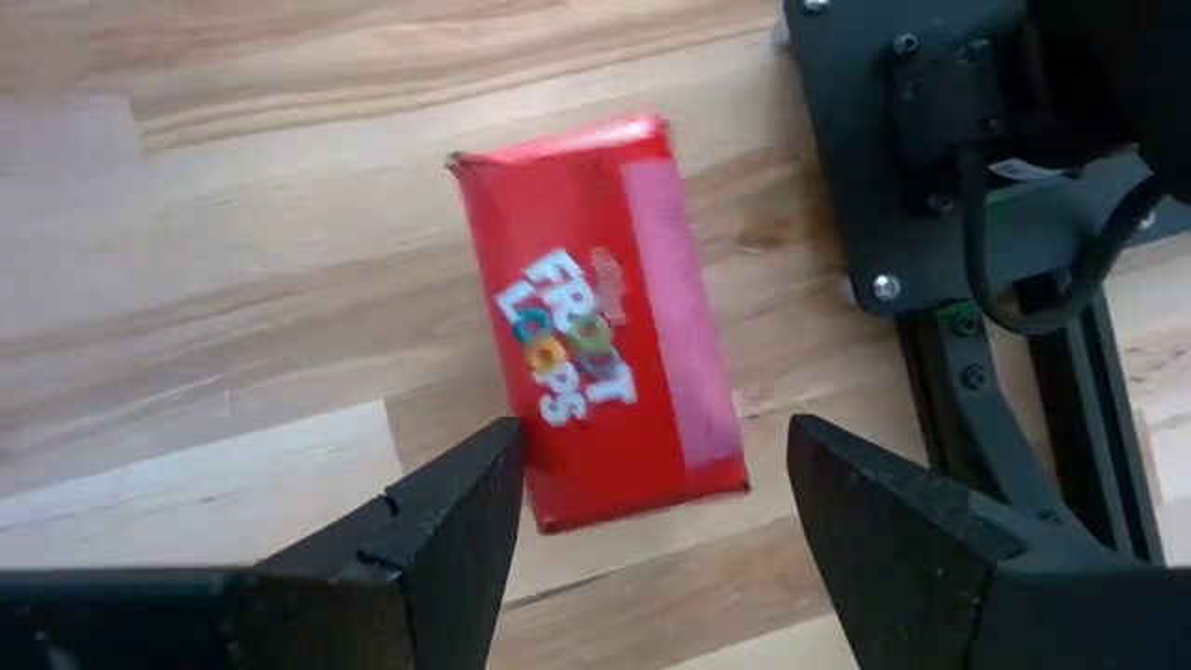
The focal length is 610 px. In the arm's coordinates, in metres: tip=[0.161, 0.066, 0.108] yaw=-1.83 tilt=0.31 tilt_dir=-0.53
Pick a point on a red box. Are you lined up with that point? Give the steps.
Red box: at (635, 360)
Where the gripper would land: (654, 423)
Offset right in the picture ≈ -0.003 m
Offset up in the picture ≈ 0.013 m
Picture right, in the arm's axes = (cos(yaw), sin(yaw)) = (cos(-1.83), sin(-1.83)) = (-0.256, -0.967)
Picture up, in the arm's axes = (-sin(yaw), cos(yaw)) = (0.967, -0.256)
Move = offset right × picture right + offset up × picture up = -0.003 × (-0.256, -0.967) + 0.013 × (0.967, -0.256) = (0.013, 0.000) m
Target = tip + move = (0.161, 0.066) + (0.013, 0.000) = (0.174, 0.066) m
Distance to move = √(0.013² + 0.000²) = 0.013 m
Lined up (within 0.02 m)? 0.013 < 0.02, so yes
